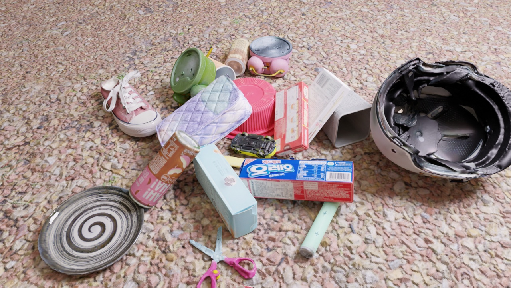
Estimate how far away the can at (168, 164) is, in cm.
66.9
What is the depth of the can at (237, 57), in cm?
101.0
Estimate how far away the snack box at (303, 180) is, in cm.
67.6
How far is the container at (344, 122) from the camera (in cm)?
81.1
